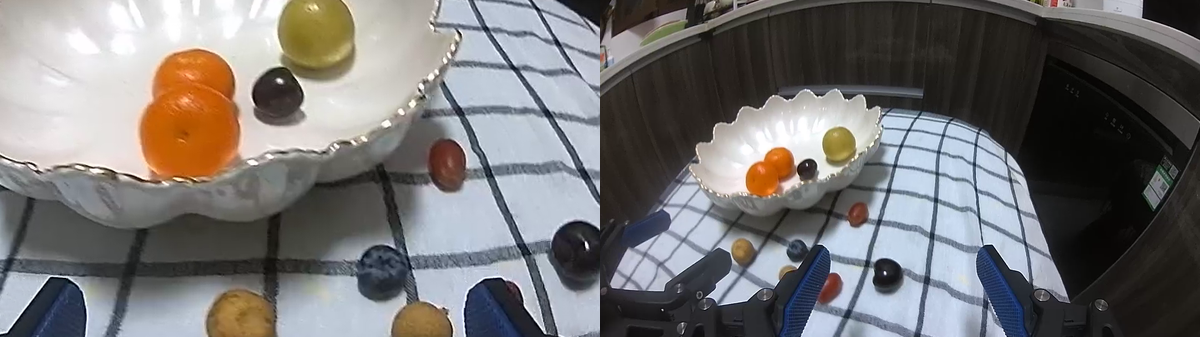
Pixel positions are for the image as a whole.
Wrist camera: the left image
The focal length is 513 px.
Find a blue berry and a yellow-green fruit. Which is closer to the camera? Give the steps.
Blue berry: at (383, 272), depth ≈ 19.7 cm
Yellow-green fruit: at (317, 29), depth ≈ 29.1 cm
Depths: 19.7 < 29.1
Answer: blue berry
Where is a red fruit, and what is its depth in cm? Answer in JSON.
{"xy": [446, 164], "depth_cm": 24.5}
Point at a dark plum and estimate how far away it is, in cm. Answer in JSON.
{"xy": [578, 252], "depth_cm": 19.0}
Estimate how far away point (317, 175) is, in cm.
18.6
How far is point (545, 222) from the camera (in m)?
0.225
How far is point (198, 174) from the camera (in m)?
0.225
